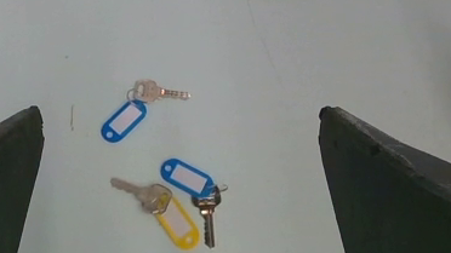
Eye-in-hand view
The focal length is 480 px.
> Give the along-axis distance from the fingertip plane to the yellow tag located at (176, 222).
Roughly 6.7cm
